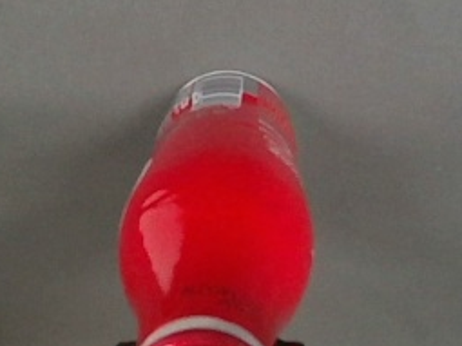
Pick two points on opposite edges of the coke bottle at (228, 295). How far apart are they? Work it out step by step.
True size ≈ 4.2 cm
Opposite edges: (126, 294), (302, 297)
Size in the image = sqrt((302 - 126)^2 + (297 - 294)^2) = 176 px
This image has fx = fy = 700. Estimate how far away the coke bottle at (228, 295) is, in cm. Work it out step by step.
Depth = focal length * true size / size in the image = 700 * 4.2 / 176 = 16.7 cm
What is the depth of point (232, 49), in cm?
27.3
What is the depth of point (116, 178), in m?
0.286
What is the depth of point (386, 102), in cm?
28.1
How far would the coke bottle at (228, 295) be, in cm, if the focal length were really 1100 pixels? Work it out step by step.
Depth = focal length * true size / size in the image = 1100 * 4.2 / 176 = 26.2 cm
